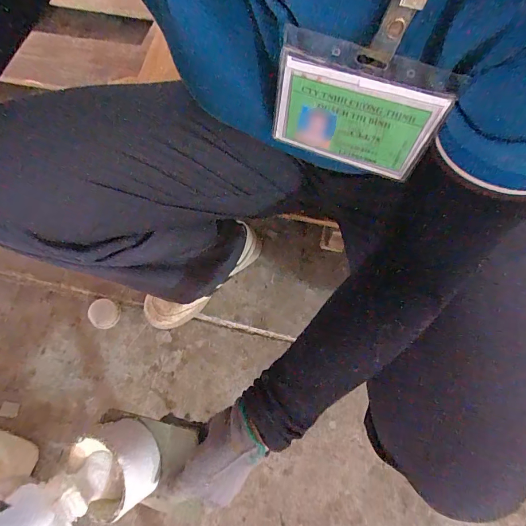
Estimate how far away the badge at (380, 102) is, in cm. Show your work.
Opposite edges: (280, 55), (452, 107)
Real size ≈ 11.0 cm
Apparent size = √((452 − 280)² + (107 − 55)²) = 180 px
Focal length ≈ 350 px
Distance from the camera = focal length × real size / apparent size = 350 × 11.0 / 180 = 21.4 cm
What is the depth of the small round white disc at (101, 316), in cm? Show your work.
Opposite edges: (87, 314), (120, 314)
Real size ≈ 5.8 cm
Apparent size = 120 − 87 = 33 px
Distance from the camera = focal length × real size / apparent size = 350 × 5.8 / 33 = 61.5 cm
